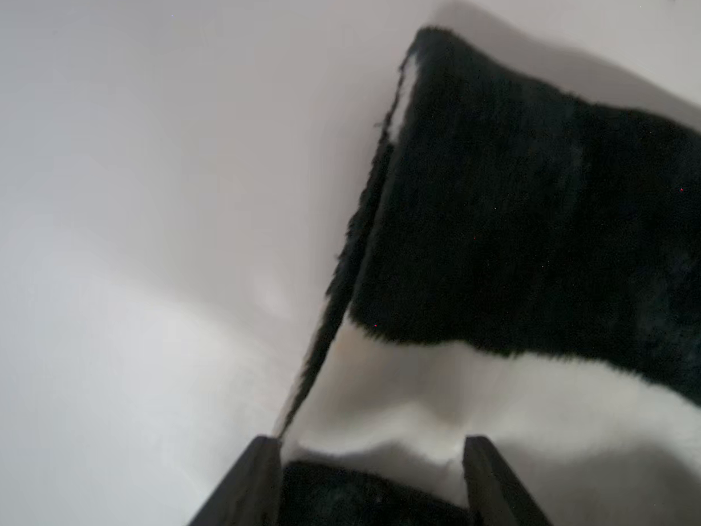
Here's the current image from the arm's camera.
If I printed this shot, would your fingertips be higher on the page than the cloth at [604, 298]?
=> no
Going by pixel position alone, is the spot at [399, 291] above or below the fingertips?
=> above
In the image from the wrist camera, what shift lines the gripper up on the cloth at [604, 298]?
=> 7.0 centimeters to the right, then 1.9 centimeters up
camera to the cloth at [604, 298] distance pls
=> about 11.8 centimeters
